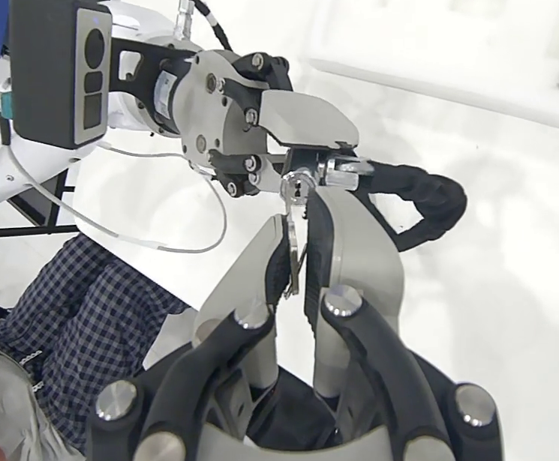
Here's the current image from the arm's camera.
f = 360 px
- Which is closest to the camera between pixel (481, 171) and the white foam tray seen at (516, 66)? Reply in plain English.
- Pixel (481, 171) and the white foam tray seen at (516, 66) differ in depth, and the closer of them is the white foam tray seen at (516, 66).
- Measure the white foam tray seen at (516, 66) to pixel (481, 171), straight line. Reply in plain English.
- The distance from the white foam tray seen at (516, 66) to pixel (481, 171) is 10 centimetres.
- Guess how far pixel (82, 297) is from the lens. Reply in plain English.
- From the lens, pixel (82, 297) is about 82 centimetres away.
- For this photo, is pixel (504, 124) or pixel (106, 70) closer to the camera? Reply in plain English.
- Looking at pixel (504, 124) and pixel (106, 70), what sits nearer the lens is pixel (106, 70).
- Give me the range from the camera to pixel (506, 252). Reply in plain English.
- Seen from the camera, pixel (506, 252) lies at a depth of 34 centimetres.
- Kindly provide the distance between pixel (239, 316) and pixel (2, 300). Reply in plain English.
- The direct distance between pixel (239, 316) and pixel (2, 300) works out to 228 centimetres.
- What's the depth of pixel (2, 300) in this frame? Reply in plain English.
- Seen from the camera, pixel (2, 300) lies at a depth of 187 centimetres.
